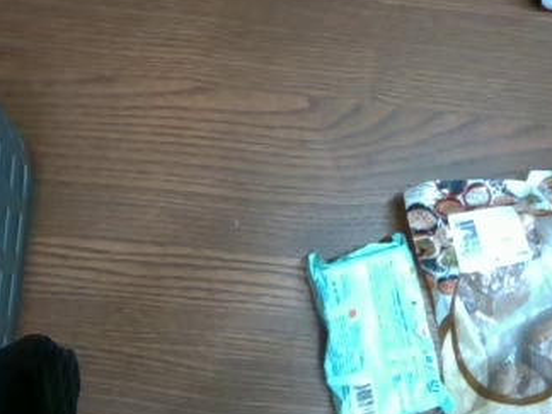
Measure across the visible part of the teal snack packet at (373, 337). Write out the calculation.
Real size ≈ 6.8 cm
Opposite edges: (327, 349), (428, 324)
Size in pixels = √((428 − 327)² + (349 − 324)²) = 104 px
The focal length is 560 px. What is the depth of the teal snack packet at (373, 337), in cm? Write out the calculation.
Depth = focal length × real size / size in pixels = 560 × 6.8 / 104 = 36.6 cm
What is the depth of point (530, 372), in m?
0.36
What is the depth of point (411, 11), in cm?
45.1
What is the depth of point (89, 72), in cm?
41.7
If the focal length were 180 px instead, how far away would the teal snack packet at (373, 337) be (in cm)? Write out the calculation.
Depth = focal length × real size / size in pixels = 180 × 6.8 / 104 = 11.8 cm
